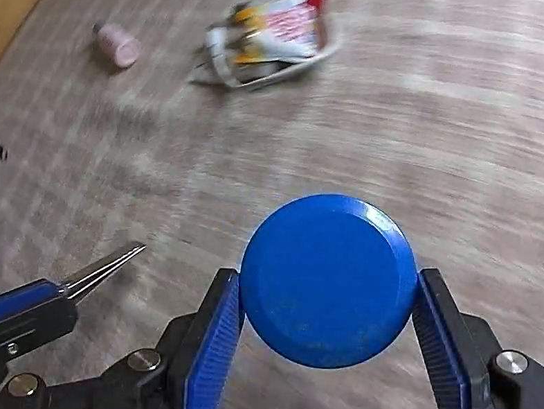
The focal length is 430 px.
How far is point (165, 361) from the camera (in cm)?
7.5
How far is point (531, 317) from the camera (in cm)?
14.7
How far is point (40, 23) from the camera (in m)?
0.400
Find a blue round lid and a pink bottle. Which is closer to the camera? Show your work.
Blue round lid: pixel (326, 270), depth: about 10.8 cm
Pink bottle: pixel (118, 45), depth: about 28.6 cm
Compare the depths: 10.8 < 28.6
Answer: blue round lid
